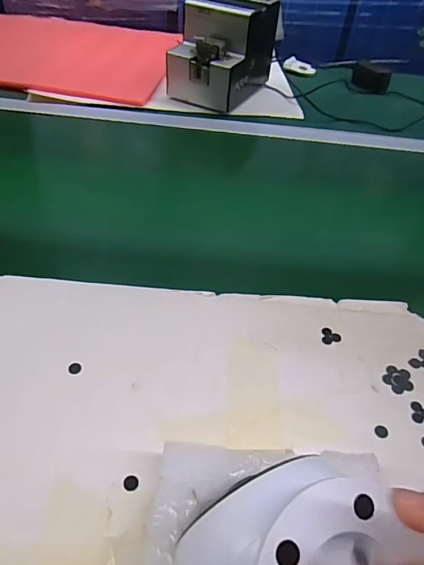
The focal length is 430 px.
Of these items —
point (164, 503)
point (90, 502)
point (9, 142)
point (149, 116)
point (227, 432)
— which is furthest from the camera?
point (9, 142)

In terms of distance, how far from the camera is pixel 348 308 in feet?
1.403

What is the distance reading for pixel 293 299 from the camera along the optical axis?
1.427 ft

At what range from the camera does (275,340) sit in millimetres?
399

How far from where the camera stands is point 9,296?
1.325 ft

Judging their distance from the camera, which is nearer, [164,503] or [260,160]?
[164,503]

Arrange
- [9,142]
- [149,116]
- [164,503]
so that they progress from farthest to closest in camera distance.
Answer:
1. [9,142]
2. [149,116]
3. [164,503]

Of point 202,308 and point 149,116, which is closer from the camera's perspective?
point 202,308

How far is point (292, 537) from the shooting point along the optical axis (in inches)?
6.63

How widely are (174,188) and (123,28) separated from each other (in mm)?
412

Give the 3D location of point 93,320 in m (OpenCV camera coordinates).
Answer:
(-0.110, 0.035, 0.393)

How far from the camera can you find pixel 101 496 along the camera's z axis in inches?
11.52

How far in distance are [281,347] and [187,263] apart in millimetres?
865

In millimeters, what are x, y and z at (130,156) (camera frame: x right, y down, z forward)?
(-230, -358, 1201)

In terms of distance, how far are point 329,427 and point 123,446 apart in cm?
16.2

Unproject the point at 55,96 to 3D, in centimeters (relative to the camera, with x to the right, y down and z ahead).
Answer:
(-27.0, -32.2, 73.1)

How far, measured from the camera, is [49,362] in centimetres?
36.1

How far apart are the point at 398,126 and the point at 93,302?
653 mm

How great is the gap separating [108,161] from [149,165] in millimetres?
115

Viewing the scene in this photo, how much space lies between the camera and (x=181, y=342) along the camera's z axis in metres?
0.389

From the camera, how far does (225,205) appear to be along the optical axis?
1213 millimetres

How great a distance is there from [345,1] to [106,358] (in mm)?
1010
